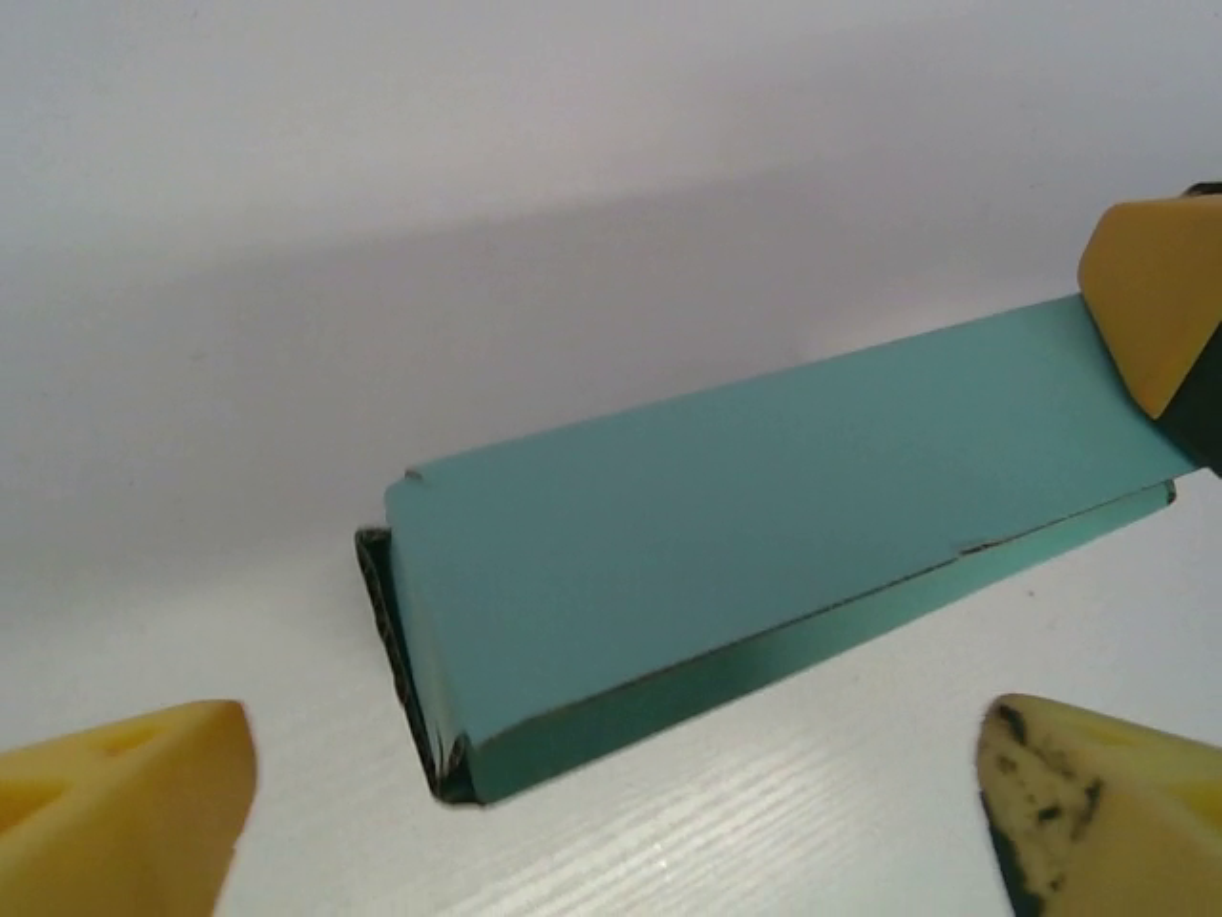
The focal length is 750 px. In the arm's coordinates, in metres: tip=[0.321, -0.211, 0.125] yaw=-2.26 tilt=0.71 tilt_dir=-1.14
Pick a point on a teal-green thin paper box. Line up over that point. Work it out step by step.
Teal-green thin paper box: pixel (587, 583)
Spot straight below the gripper: (590, 720)
Offset right in the picture ≈ 0.001 m
Offset up in the picture ≈ 0.019 m
Picture right, in the arm's axes = (cos(yaw), sin(yaw)) = (cos(-2.26), sin(-2.26)) = (-0.636, -0.772)
Picture up, in the arm's axes = (-sin(yaw), cos(yaw)) = (0.772, -0.636)
Move = offset right * picture right + offset up * picture up = 0.001 * (-0.636, -0.772) + 0.019 * (0.772, -0.636) = (0.014, -0.013) m
Target = tip + move = (0.321, -0.211) + (0.014, -0.013) = (0.335, -0.224) m
Length of the move = sqrt(0.014^2 + (-0.013)^2) = 0.019 m
Lined up before the move (within 0.02 m)? 0.019 < 0.02, so yes
